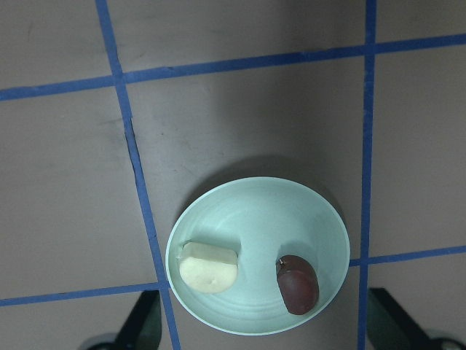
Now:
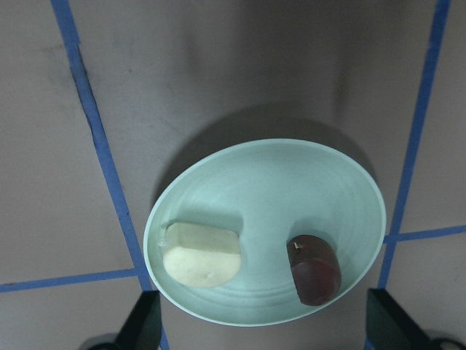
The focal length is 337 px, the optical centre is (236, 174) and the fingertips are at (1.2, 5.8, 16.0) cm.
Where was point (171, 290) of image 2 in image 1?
[185, 298]
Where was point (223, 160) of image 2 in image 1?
[224, 193]
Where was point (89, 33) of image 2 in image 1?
[138, 111]
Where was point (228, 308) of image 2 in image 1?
[231, 319]
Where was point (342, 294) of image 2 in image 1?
[324, 306]
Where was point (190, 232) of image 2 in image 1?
[200, 248]
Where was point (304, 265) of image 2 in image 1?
[287, 276]
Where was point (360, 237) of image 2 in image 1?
[333, 258]
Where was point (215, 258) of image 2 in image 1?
[217, 267]
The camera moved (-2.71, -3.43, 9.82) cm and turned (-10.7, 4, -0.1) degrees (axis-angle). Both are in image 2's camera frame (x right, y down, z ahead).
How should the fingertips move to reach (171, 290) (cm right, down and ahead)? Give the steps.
In image 1: (185, 298)
Lens distortion: small
With the camera's turn undone = (185, 298) rotated by (10.7, -4, 0.1) degrees = (164, 231)
Disparity in y = 231 − 290 = -59 px
Pixels from centre = 231 − 174 = 57 px
Depth = (focal length × move down − pixels from centre × move ahead) / disparity = (337 × (-3.43) − 57 × 9.82) / (-59) = (-1155.91 − 559.74) / (-59) = -1715.65 / (-59) = 29.1 cm
Right of the camera = (x − centre x) × depth / focal length = (171 − 236) × 29.1 / 337 = -5.6 cm
Down from the camera = (y − centre y) × depth / focal length = (290 − 174) × 29.1 / 337 = 10.0 cm
Offset = (right, down, depth) − fingertips = (-5.6, 10.0, 29.1) − (1.2, 5.8, 16.0) = (-6.8, 4.2, 13.1) cm
If I closed now, would that point be between the fingertips? no
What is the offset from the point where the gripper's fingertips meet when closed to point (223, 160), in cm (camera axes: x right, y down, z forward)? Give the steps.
In image 1: (224, 193)
Lens distortion: small
With the camera's turn undone = (224, 193) rotated by (10.7, -4, 0.1) degrees = (200, 130)
Disparity in y = 130 − 160 = -30 px
Pixels from centre = 130 − 174 = -44 px
Depth = (focal length × move down − pixels from centre × move ahead) / disparity = (337 × (-3.43) − (-44) × 9.82) / (-30) = (-1155.91 − (-432.08)) / (-30) = -723.83 / (-30) = 24.1 cm
Right of the camera = (x − centre x) × depth / focal length = (223 − 236) × 24.1 / 337 = -0.9 cm
Down from the camera = (y − centre y) × depth / focal length = (160 − 174) × 24.1 / 337 = -1.0 cm
Offset = (right, down, depth) − fingertips = (-0.9, -1.0, 24.1) − (1.2, 5.8, 16.0) = (-2.1, -6.8, 8.1) cm
If I closed now, would that point be between the fingertips? no
